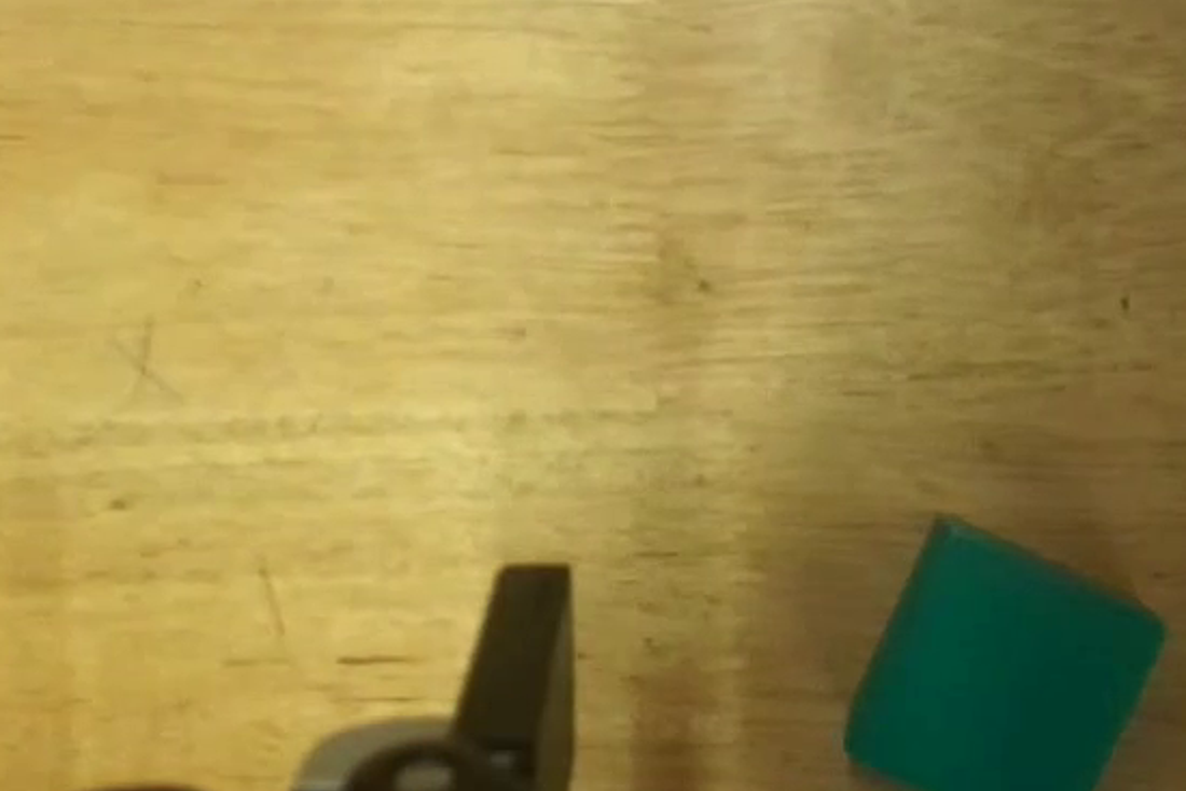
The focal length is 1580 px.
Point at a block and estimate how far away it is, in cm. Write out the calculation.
Position in the image: (1003, 686)
Opposite edges: (885, 632), (1117, 740)
Span in pixels = sqrt((1117 - 885)^2 + (740 - 632)^2) = 256 px
Physical span: about 3.3 cm
Distance from the camera = focal length * physical span / span in pixels = 1580 * 3.3 / 256 = 20.4 cm
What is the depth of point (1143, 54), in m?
0.228
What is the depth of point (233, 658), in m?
0.248
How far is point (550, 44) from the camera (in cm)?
23.9
